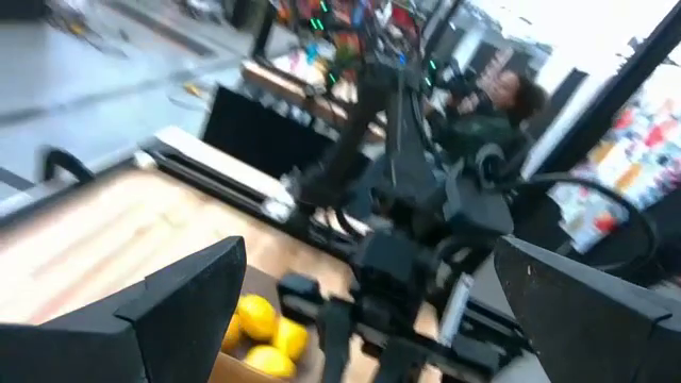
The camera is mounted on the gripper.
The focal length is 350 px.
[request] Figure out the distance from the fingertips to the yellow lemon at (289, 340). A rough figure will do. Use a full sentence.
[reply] The distance separating the yellow lemon at (289, 340) from the fingertips is 0.44 m.
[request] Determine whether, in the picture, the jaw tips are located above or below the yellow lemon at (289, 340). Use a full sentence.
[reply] In the picture, the jaw tips are above the yellow lemon at (289, 340).
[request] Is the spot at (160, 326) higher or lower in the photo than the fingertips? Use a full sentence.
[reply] The spot at (160, 326) is lower in the photo.
